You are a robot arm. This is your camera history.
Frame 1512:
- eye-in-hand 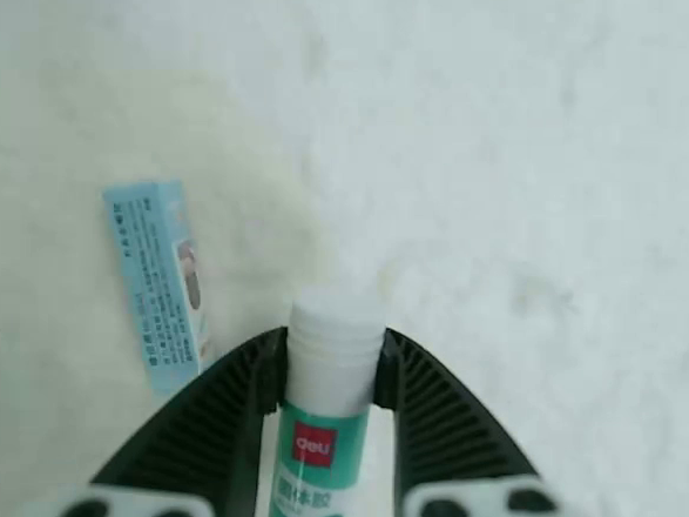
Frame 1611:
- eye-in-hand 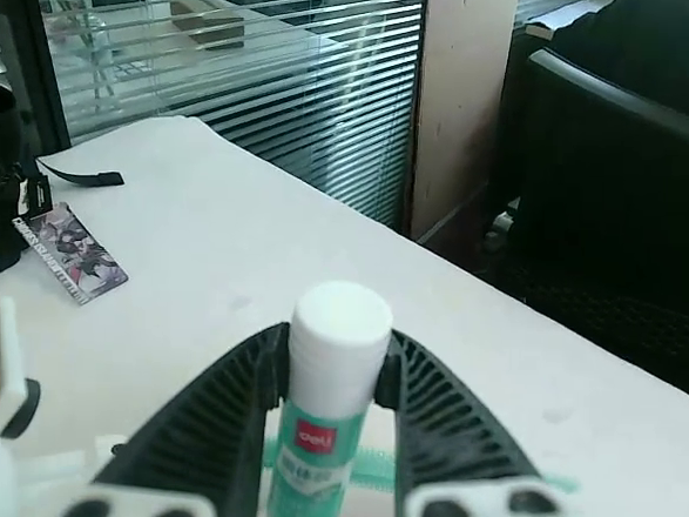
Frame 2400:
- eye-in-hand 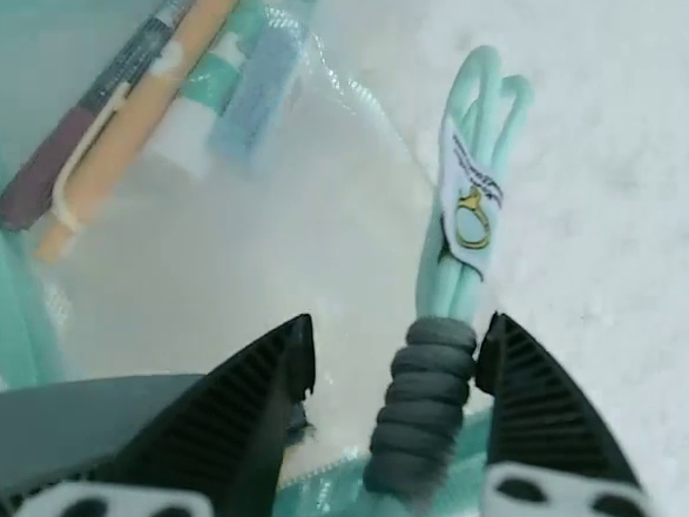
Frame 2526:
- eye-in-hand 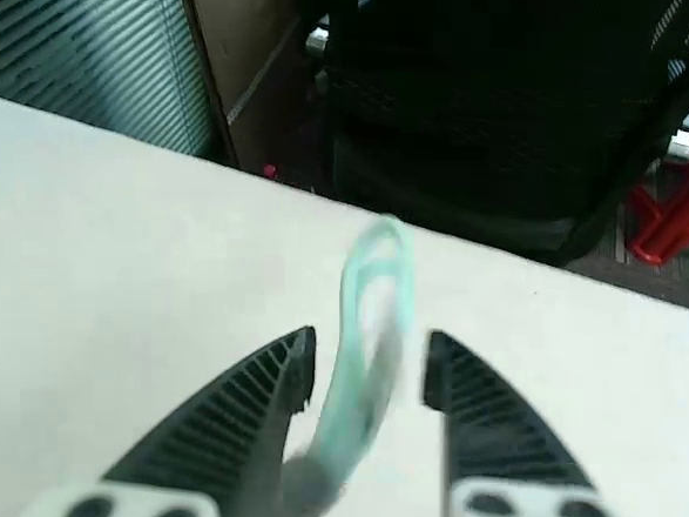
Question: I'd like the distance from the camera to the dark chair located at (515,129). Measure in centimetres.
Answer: 57.3 cm

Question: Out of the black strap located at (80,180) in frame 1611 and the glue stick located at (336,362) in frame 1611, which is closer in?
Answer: The glue stick

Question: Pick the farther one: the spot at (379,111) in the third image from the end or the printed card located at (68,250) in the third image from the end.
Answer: The spot at (379,111) in the third image from the end

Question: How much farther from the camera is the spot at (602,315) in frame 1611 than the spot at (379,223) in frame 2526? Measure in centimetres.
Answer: 30.2 cm

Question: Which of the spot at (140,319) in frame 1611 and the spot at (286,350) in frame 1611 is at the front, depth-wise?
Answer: The spot at (286,350) in frame 1611

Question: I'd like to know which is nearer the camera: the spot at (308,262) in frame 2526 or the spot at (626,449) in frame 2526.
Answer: The spot at (626,449) in frame 2526

